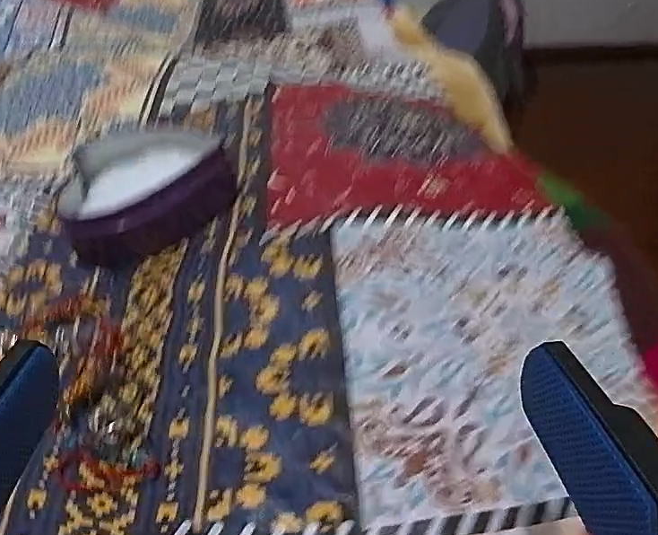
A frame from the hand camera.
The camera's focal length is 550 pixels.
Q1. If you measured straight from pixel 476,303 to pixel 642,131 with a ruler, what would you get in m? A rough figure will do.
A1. 1.6

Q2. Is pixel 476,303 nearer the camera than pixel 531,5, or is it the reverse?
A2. pixel 476,303

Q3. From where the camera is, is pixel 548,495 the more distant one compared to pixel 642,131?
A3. no

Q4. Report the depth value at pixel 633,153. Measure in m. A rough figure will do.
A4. 1.4

